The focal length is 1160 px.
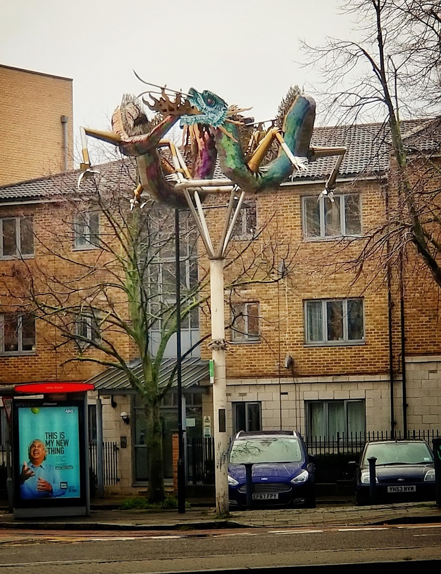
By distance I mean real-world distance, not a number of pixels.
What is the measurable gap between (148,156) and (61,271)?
15.4m

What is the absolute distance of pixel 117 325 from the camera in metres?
28.0

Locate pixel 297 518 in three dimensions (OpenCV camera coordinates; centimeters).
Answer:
(137, 416, 2089)

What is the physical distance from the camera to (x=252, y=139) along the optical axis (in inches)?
832

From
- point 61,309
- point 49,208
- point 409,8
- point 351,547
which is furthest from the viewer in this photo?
point 49,208

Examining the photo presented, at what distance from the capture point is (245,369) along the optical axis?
34781 millimetres

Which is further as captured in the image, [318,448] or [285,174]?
[318,448]

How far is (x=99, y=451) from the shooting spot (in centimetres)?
3397

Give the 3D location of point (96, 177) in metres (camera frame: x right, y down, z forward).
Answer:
(-3.18, -2.82, 29.86)

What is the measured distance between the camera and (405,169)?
2138cm

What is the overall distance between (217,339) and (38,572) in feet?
29.4

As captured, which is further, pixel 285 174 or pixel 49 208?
pixel 49 208

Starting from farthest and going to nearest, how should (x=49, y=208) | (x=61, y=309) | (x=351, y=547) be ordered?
(x=49, y=208) > (x=61, y=309) > (x=351, y=547)

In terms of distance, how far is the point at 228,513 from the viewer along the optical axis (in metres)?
21.4

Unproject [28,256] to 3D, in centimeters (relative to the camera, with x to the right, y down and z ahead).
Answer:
(-609, -95, 3678)

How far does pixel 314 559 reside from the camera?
40.2 ft

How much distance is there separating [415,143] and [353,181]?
1.42 m

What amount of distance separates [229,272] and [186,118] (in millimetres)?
11207

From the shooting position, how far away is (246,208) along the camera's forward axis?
30312 mm

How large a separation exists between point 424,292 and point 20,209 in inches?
557

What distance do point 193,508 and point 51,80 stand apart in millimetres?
27497

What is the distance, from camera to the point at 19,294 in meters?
32.4

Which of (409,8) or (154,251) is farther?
(154,251)
